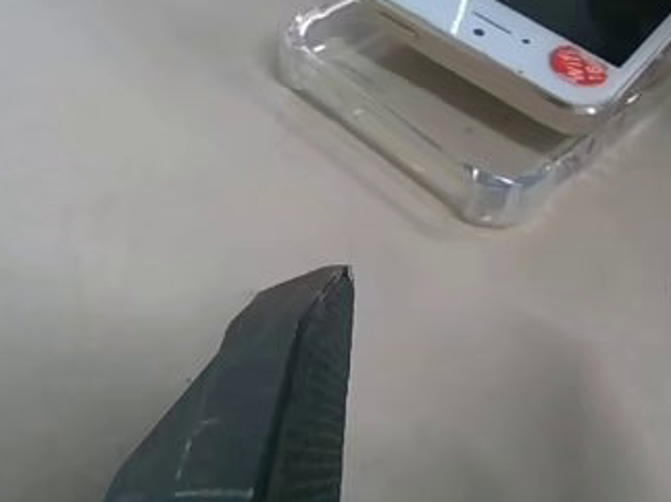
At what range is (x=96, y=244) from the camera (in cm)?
13.7

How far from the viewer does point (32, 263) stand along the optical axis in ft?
0.440

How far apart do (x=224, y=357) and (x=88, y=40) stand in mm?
113

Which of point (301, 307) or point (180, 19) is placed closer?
point (301, 307)

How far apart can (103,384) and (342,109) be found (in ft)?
0.232

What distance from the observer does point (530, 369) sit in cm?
12.4

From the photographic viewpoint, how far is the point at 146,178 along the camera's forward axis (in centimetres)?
14.8

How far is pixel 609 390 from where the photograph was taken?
0.400ft

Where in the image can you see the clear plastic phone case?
[401,113]

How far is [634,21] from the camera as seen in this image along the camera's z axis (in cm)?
15.6

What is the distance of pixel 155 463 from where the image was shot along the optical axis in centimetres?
6.7

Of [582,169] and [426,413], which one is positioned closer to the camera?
[426,413]

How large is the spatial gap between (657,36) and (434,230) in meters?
0.060

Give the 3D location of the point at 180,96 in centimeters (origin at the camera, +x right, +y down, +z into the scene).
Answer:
(-2.9, -3.0, 16.2)

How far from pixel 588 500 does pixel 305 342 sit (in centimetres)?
5.4

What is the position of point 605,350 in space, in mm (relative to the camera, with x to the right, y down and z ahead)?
(43, 16, 127)

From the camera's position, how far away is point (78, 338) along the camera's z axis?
126 mm

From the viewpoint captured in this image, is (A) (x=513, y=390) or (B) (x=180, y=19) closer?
(A) (x=513, y=390)
